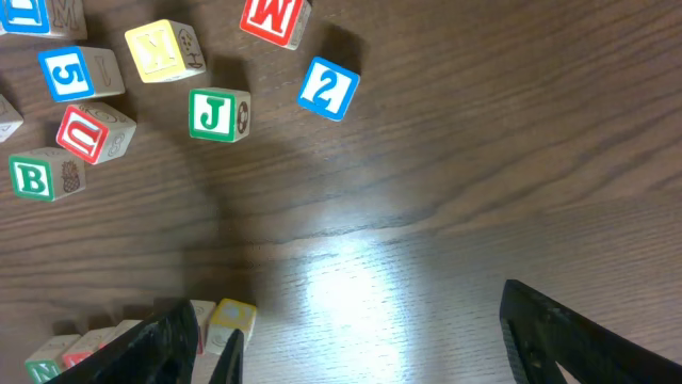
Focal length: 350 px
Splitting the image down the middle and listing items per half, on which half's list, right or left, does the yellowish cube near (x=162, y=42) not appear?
right
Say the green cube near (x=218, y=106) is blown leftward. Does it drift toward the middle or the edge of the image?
the edge
